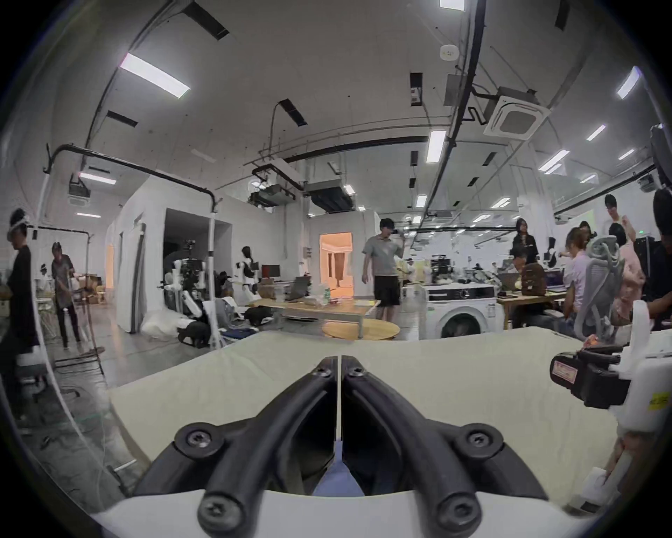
<question>For this image, determine the depth of the spot at (224, 121). Answer in metres.</question>
<answer>3.96</answer>
<question>ok so the spot at (476, 318) and the spot at (186, 365), which one is further away from the camera in this shot</question>
<answer>spot at (476, 318)</answer>
<question>What's the distance to the spot at (280, 187) from the camera position (metres)?</question>
<answer>5.32</answer>
